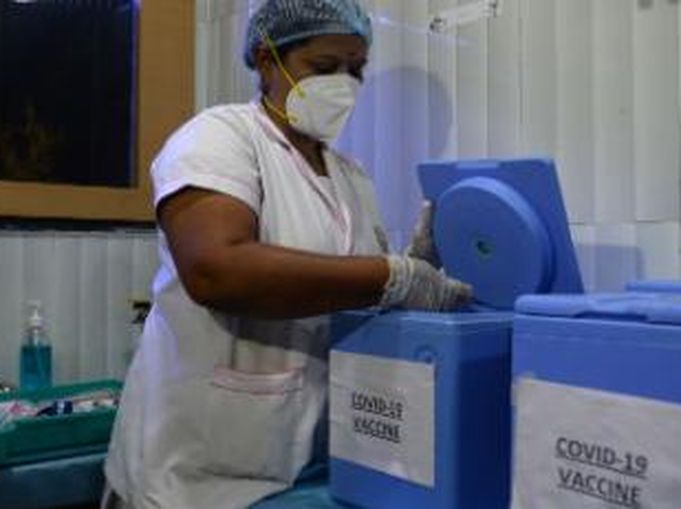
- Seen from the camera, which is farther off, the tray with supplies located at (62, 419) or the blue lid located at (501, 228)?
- The tray with supplies.
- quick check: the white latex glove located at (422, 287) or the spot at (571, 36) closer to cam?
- The white latex glove located at (422, 287).
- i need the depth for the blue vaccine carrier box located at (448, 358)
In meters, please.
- 1.33 metres.
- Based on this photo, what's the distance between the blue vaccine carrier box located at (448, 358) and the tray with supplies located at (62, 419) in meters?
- 0.91 metres.
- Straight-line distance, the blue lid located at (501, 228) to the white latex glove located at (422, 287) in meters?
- 0.19 metres.
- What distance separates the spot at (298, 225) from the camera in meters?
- 1.63 metres.
